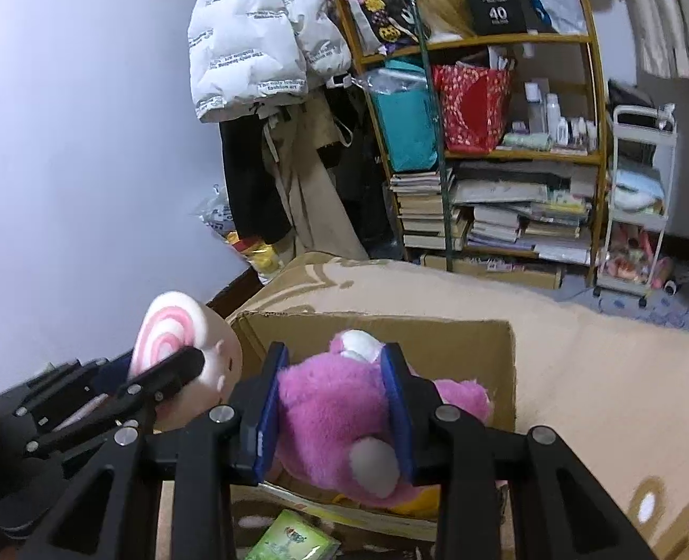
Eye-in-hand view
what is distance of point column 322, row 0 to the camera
25.9 in
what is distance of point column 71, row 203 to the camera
29.7 in
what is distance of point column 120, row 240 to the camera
36.3 in
